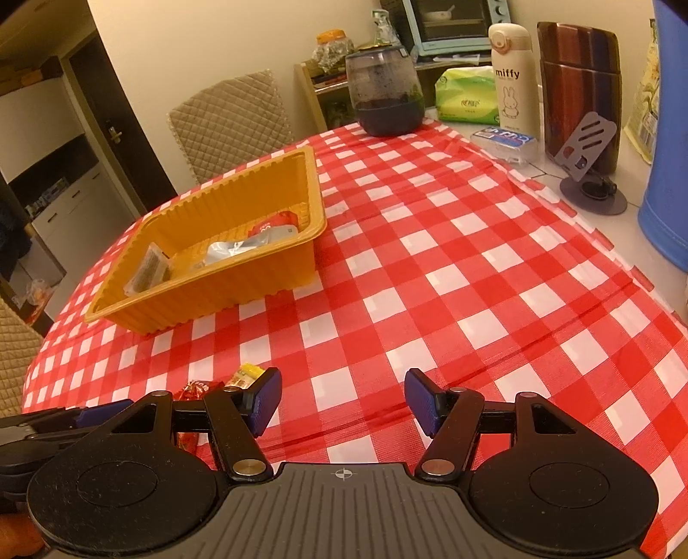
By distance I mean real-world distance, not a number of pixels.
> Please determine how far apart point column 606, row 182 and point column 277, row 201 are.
0.415 m
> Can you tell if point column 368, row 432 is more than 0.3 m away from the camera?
Nope
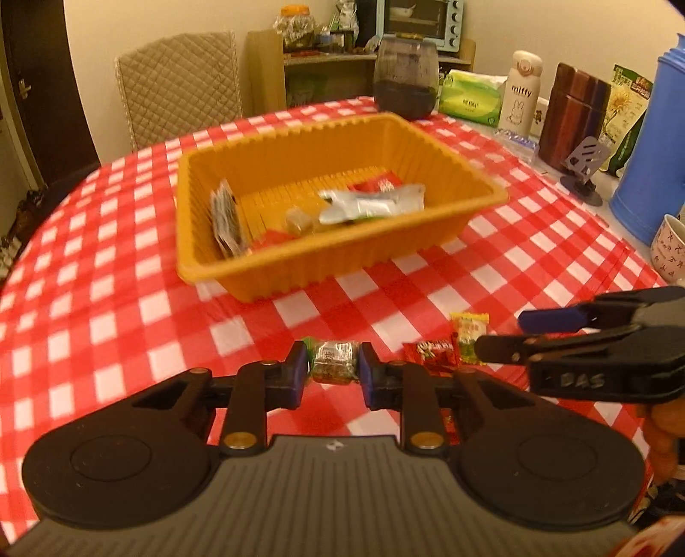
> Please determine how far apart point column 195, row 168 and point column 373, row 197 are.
0.194 m
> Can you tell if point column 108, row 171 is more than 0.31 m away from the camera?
Yep
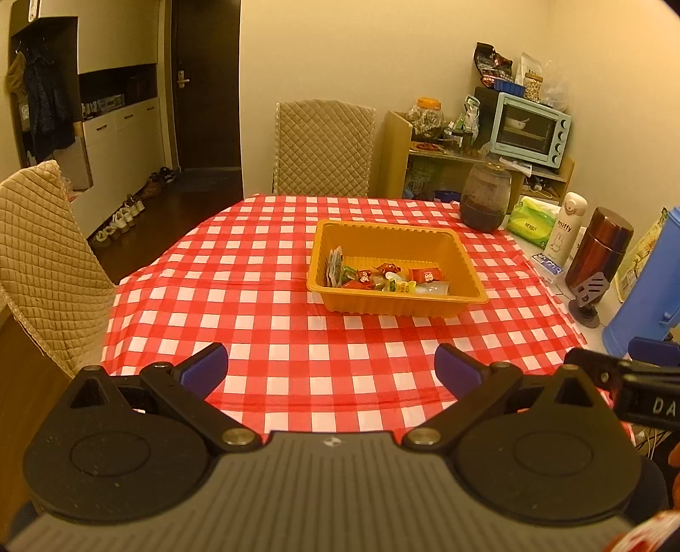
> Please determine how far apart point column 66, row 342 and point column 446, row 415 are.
1.053 m
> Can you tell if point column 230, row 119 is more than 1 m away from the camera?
Yep
